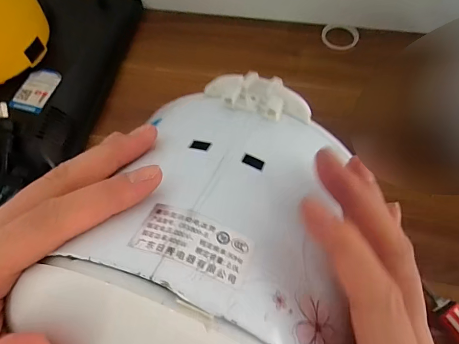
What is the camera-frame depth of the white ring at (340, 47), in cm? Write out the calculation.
Opposite edges: (321, 37), (359, 37)
True size parallel to the image plane: about 5.9 cm
Size in pixels = 359 - 321 = 38 px
Focal length: about 350 px
Distance = focal length * true size / size in pixels = 350 * 5.9 / 38 = 54.3 cm
